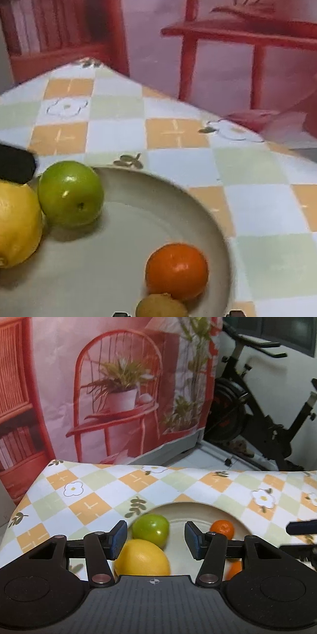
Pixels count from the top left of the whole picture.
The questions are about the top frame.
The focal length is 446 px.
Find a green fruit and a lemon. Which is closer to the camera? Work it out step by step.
Green fruit: at (69, 193), depth: about 28.6 cm
Lemon: at (1, 223), depth: about 25.7 cm
Comparison: 25.7 < 28.6
Answer: lemon
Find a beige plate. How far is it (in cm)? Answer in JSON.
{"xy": [199, 219], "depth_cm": 28.7}
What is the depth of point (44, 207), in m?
0.288
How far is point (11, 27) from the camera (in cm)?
67.2
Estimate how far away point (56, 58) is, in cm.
71.6
